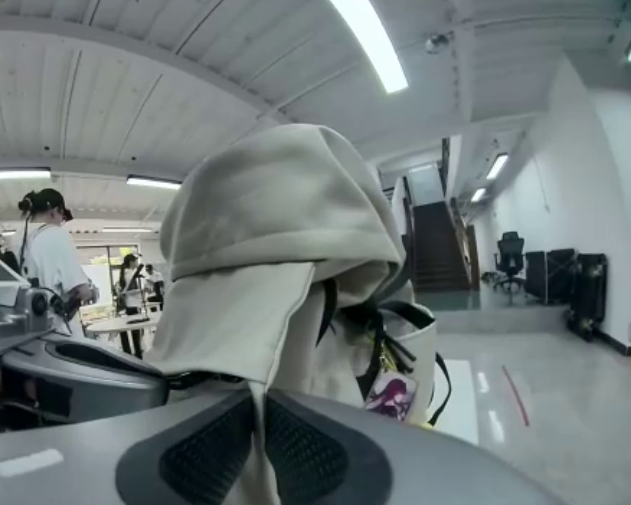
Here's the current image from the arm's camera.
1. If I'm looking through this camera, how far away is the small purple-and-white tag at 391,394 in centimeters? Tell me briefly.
That's 18.6 cm.
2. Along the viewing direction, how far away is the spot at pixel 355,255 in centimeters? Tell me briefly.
Estimated at 15.9 cm.
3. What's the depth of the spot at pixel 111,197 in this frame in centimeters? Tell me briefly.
280.0 cm from the camera.
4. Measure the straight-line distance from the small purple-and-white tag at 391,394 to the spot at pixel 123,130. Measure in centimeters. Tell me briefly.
Straight line: 303.5 cm.
